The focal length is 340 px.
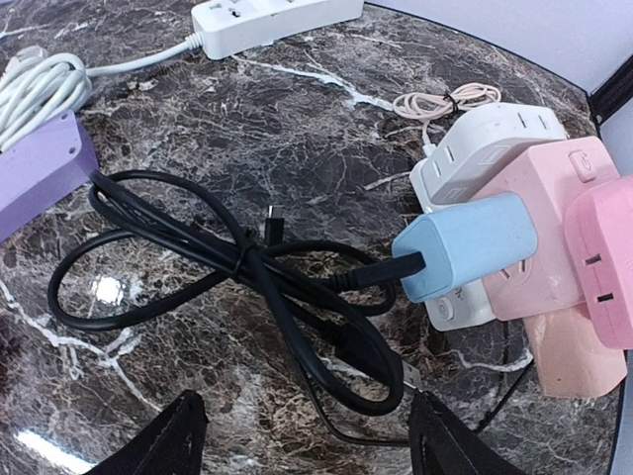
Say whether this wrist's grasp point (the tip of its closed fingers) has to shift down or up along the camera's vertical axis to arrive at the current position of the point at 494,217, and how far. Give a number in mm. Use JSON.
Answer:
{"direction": "up", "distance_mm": 59}

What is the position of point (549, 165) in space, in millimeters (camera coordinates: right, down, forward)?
(87, -26, 99)

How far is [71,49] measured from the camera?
249 millimetres

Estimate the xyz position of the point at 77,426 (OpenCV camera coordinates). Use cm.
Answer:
(-14.3, 11.7, 15.5)

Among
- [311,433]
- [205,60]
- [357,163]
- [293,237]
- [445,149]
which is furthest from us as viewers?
[205,60]

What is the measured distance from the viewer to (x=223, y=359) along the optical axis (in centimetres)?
17.9

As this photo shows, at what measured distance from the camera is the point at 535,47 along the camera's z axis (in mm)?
298

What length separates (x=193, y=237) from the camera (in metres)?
0.11

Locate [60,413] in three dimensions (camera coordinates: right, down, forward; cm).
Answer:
(-15.6, 11.1, 15.6)

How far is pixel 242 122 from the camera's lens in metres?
0.23

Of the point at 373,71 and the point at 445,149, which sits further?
the point at 373,71

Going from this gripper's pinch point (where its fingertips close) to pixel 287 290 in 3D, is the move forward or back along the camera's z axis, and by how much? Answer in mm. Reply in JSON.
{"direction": "forward", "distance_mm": 20}

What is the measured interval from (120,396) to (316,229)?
159 millimetres

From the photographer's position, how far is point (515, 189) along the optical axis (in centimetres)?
10.9

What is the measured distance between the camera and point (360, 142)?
0.761 feet

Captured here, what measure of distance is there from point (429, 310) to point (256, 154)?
5.86 inches

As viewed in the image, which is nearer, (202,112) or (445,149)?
(445,149)

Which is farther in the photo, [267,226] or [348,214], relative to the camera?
[348,214]

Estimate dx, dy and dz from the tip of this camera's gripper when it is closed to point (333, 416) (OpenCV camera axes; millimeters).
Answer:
(15, 49, 80)

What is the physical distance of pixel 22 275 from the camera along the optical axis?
0.18 m

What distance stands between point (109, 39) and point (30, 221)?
0.637 ft

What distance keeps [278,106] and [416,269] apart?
17.4 cm

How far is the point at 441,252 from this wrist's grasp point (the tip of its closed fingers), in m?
0.07

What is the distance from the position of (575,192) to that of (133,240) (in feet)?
0.76

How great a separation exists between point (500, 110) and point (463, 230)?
50mm

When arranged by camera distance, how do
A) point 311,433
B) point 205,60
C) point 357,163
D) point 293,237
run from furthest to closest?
point 205,60
point 357,163
point 293,237
point 311,433

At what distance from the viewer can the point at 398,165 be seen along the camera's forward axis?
0.750ft
